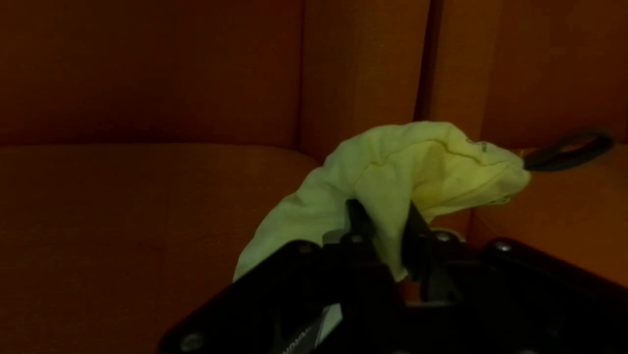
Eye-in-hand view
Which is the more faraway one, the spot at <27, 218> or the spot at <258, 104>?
the spot at <258, 104>
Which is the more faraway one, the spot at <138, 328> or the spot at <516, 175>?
the spot at <138, 328>
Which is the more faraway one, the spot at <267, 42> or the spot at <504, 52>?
the spot at <504, 52>
